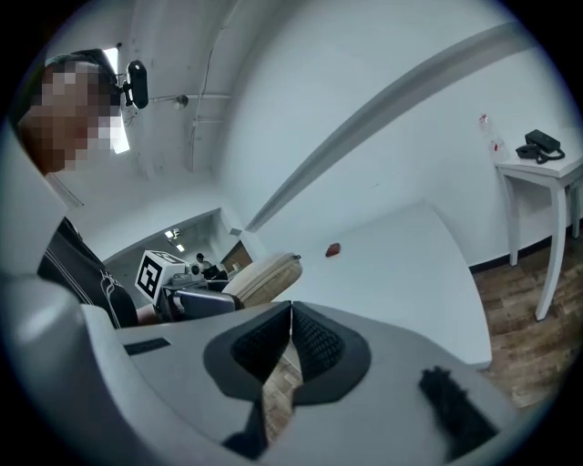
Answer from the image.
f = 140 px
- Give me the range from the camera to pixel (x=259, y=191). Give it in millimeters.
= 1630
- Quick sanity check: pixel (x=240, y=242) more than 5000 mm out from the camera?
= No
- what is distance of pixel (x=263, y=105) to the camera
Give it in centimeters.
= 103.8
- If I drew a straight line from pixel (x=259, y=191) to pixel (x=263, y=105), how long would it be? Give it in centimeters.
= 95.0
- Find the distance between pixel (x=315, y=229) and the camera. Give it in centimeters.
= 148.1
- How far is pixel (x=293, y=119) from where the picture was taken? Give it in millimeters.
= 944
